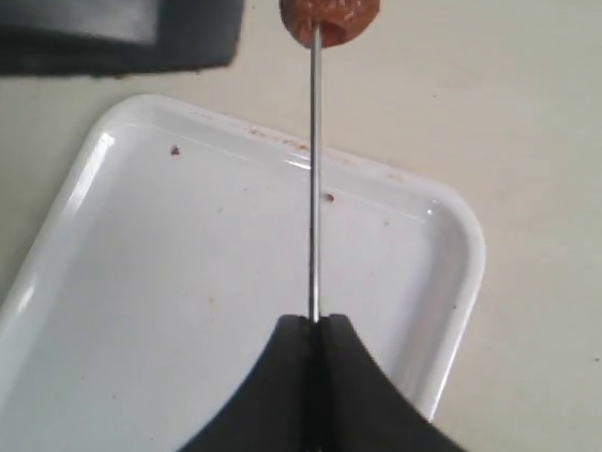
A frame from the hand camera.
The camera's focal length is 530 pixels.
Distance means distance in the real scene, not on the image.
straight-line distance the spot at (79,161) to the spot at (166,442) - 0.14 m
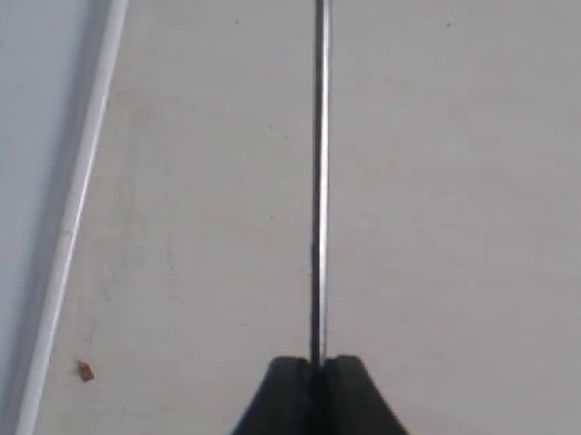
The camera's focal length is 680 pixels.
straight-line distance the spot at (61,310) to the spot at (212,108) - 0.11 m
